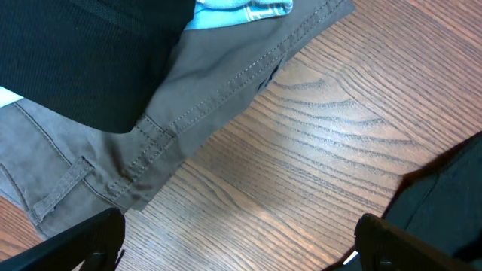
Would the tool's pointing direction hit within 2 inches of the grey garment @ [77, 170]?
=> No
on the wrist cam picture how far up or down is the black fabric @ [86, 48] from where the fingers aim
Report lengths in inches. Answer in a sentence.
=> Relative to where the jaws point in the wrist view, the black fabric @ [86, 48] is 2 inches up.
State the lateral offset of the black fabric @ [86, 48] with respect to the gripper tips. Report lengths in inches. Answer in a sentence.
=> To be in line with the black fabric @ [86, 48], the fingertips should slide 3 inches left.
